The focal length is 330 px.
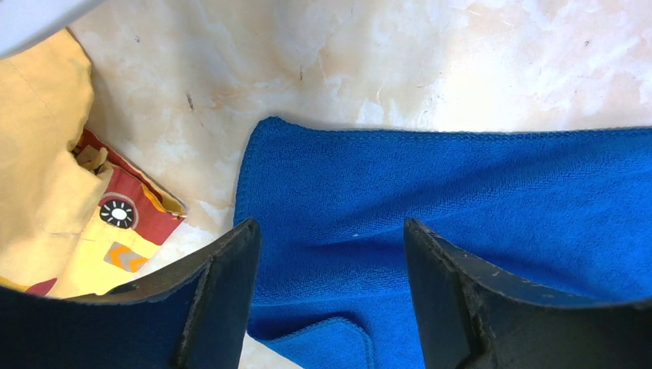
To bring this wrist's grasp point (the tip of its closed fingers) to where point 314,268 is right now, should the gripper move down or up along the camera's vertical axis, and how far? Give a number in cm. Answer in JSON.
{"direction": "down", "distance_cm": 3.2}

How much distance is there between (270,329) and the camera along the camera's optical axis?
231mm

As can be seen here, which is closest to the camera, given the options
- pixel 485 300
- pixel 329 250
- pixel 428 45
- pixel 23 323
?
pixel 23 323

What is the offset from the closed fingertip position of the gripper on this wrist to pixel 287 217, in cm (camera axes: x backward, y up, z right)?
(-4.4, 0.0, -2.5)

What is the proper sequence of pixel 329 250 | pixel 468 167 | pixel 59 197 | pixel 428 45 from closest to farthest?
pixel 59 197 < pixel 428 45 < pixel 468 167 < pixel 329 250

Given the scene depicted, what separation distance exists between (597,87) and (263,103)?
0.167 m

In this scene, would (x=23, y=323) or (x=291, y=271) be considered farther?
(x=291, y=271)

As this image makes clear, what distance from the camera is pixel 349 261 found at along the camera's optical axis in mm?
202

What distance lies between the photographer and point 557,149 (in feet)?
0.586

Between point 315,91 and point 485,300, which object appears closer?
point 485,300

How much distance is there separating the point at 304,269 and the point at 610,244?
192 millimetres

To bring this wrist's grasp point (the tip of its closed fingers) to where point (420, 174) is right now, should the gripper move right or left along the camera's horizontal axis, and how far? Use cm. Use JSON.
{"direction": "right", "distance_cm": 4.9}

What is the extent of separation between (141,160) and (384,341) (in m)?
0.200

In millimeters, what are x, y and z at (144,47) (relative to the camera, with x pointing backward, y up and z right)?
(-151, 63, -86)

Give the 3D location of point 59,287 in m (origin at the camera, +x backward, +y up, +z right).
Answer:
(-0.184, -0.058, -0.152)

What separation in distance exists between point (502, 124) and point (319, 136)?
0.314ft

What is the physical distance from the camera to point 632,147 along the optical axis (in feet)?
0.583

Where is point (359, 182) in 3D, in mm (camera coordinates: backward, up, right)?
(-184, 1, 15)

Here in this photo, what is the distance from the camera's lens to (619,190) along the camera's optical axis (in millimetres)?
190

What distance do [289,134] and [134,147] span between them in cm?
8.1

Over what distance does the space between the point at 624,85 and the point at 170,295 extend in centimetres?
21.7

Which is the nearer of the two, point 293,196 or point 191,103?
point 191,103

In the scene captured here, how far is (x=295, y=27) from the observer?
150 millimetres

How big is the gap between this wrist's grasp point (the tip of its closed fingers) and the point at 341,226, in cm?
4.8

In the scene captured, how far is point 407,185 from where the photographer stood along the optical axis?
0.609 feet

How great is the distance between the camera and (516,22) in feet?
0.497

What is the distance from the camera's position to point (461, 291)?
0.275 feet
